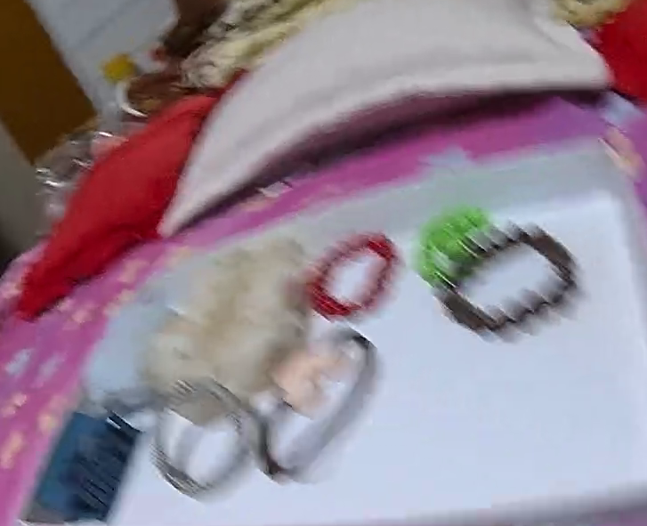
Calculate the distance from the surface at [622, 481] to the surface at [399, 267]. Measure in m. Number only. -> 0.182
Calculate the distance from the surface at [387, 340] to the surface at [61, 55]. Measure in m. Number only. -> 1.413
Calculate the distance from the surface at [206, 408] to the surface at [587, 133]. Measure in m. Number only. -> 0.294
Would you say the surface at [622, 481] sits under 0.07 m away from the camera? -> no
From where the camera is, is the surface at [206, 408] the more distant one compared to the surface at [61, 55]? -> no
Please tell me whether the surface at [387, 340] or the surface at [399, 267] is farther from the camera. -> surface at [399, 267]
